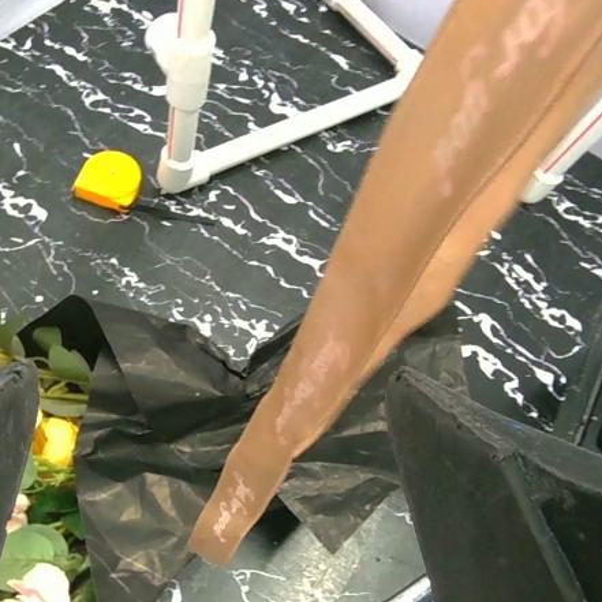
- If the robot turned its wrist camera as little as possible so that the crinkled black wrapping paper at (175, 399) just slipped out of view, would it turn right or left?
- right
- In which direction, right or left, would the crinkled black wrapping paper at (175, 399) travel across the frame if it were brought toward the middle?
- right
